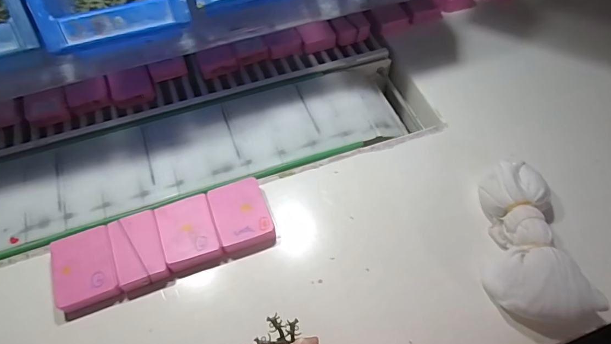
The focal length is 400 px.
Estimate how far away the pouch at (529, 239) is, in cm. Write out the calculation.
Edge pixels: (497, 164), (579, 324)
Actual span ≈ 17.2 cm
Span in pixels = √((579 − 497)² + (324 − 164)²) = 180 px
Depth = focal length × actual span / span in pixels = 400 × 17.2 / 180 = 38.2 cm
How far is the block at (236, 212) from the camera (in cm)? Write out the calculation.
Edge pixels: (229, 183), (252, 252)
Actual span ≈ 7.4 cm
Span in pixels = √((252 − 229)² + (252 − 183)²) = 73 px
Depth = focal length × actual span / span in pixels = 400 × 7.4 / 73 = 40.5 cm
